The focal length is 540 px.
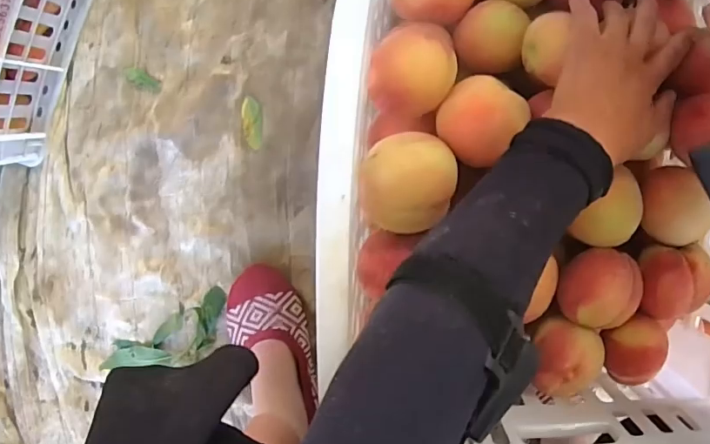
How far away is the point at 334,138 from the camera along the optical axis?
0.915ft

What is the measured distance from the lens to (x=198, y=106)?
22.91 inches

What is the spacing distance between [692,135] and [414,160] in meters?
0.224

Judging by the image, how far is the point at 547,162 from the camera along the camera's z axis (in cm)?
28.9

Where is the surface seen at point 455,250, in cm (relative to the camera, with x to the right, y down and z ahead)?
(5.0, 1.4, 26.3)

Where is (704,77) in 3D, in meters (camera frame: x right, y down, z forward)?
(0.273, -0.133, 0.362)

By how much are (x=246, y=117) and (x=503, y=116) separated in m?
0.321

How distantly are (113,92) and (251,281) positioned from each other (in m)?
0.290

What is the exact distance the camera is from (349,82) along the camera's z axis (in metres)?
0.275

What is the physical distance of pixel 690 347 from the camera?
41.9 centimetres

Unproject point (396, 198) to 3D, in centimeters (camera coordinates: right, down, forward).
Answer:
(2.8, -1.6, 36.6)

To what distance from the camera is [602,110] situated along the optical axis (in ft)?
1.073

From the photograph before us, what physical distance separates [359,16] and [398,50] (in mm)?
103

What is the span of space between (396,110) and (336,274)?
0.521ft

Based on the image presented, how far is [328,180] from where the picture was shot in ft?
0.923

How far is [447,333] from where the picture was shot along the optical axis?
242mm

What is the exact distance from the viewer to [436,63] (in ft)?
1.203
